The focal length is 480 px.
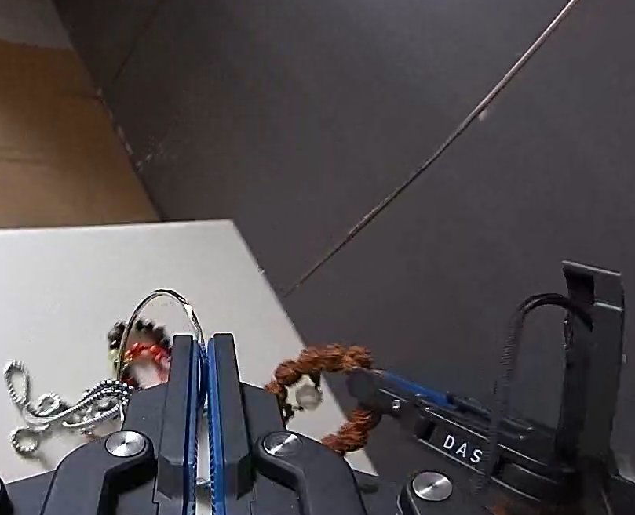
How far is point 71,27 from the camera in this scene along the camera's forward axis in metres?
1.244

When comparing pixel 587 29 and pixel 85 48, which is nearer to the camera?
pixel 587 29

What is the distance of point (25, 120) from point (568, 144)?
1086mm

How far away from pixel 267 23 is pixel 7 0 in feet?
3.331

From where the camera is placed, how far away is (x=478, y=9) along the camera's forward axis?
62.2 centimetres

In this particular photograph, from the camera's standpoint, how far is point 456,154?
0.676 m

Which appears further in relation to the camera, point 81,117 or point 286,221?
point 81,117

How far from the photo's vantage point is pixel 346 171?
2.558ft

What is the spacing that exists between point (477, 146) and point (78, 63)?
3.771ft

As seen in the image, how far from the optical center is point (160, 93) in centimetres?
102.6

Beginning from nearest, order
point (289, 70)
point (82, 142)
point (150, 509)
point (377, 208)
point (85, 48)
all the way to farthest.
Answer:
point (150, 509) → point (377, 208) → point (289, 70) → point (82, 142) → point (85, 48)

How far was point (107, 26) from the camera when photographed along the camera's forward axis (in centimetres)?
113.6

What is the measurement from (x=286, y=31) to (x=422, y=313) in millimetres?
543

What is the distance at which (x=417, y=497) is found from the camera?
0.234 feet

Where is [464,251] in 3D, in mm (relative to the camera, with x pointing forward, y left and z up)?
(682, -215, 6)

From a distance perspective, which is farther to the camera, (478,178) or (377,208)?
(377,208)

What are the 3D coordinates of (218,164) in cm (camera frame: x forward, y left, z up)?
(93.9, 19.5, 18.7)

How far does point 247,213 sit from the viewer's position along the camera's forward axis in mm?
907

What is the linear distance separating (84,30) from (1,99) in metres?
0.429

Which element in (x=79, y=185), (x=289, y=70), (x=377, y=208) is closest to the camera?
(x=377, y=208)

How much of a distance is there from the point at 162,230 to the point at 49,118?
0.850m

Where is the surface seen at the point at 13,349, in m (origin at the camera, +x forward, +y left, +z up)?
(0.236, 0.172, -0.057)

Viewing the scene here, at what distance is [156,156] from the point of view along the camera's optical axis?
1.045 meters
